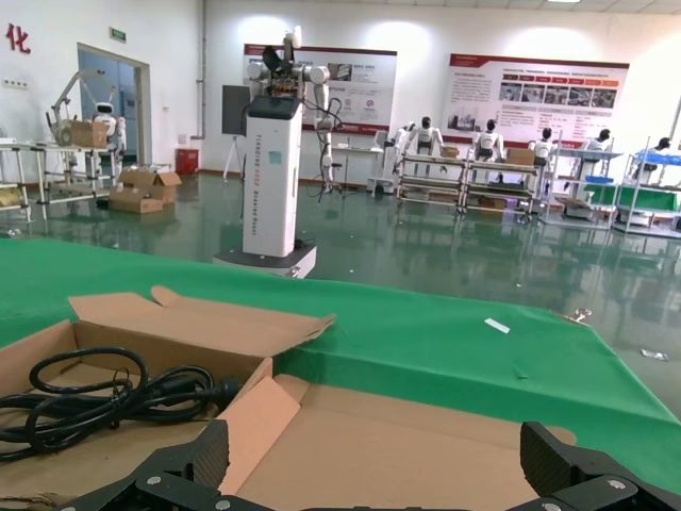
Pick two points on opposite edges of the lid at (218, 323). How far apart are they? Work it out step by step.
Real size ~ 32.3 cm
Edges: (69, 298), (313, 339)
Apparent size = sqrt((313 - 69)**2 + (339 - 298)**2) = 247 px
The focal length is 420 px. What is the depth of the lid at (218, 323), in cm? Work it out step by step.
Depth = focal length * real size / apparent size = 420 * 32.3 / 247 = 54.9 cm
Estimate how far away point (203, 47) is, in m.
6.760
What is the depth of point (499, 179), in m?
5.794
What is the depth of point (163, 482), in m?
0.107
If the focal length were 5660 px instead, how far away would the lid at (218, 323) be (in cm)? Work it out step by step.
Depth = focal length * real size / apparent size = 5660 * 32.3 / 247 = 740.2 cm
